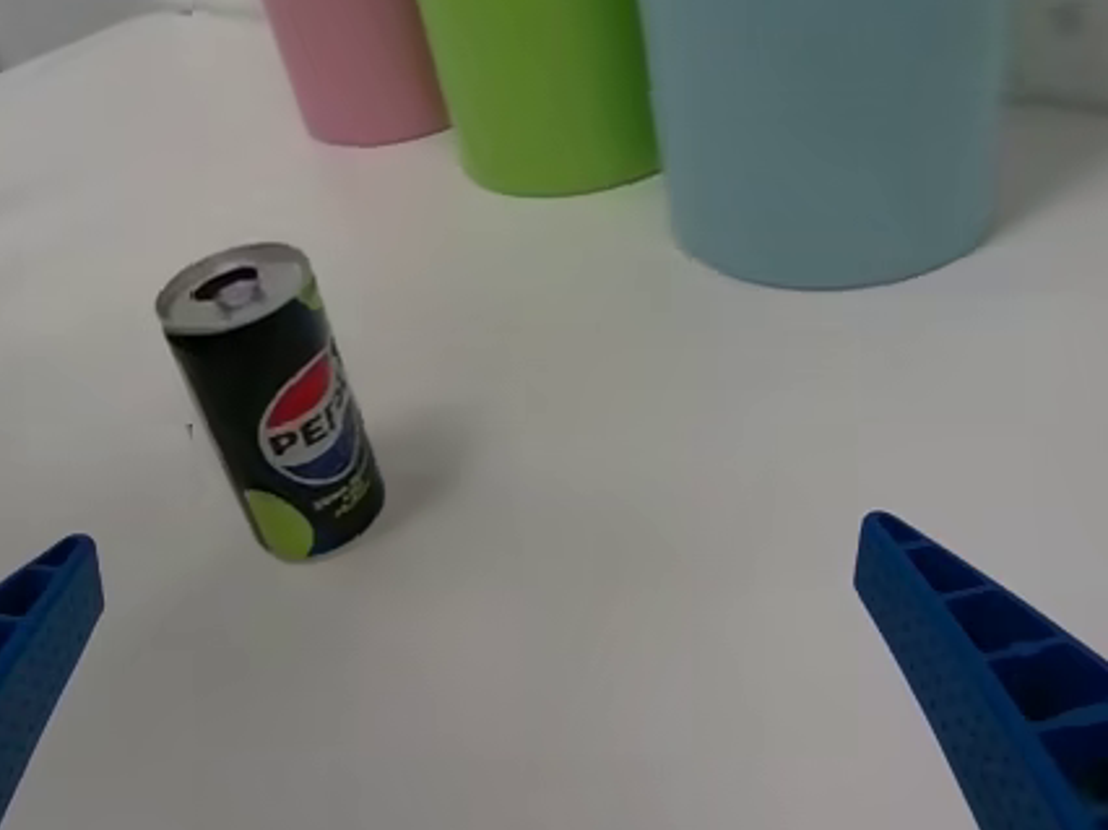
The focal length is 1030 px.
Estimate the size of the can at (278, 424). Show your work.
Physical size ≈ 11.1 cm
Edge pixels: (222, 253), (321, 552)
Size in pixels = √((321 − 222)² + (552 − 253)²) = 315 px
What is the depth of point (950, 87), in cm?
39.2
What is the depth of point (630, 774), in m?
0.270
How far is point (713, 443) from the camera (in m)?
0.373
